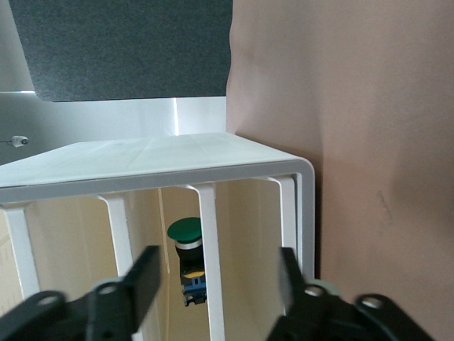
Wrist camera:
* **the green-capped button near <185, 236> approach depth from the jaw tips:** 4.5 inches.
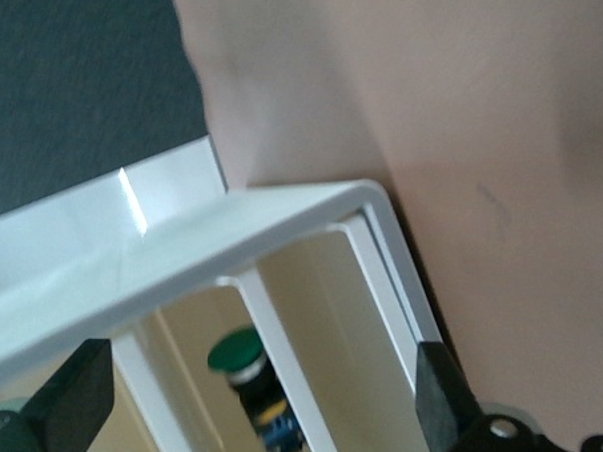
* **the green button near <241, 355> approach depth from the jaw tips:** 5.2 inches.
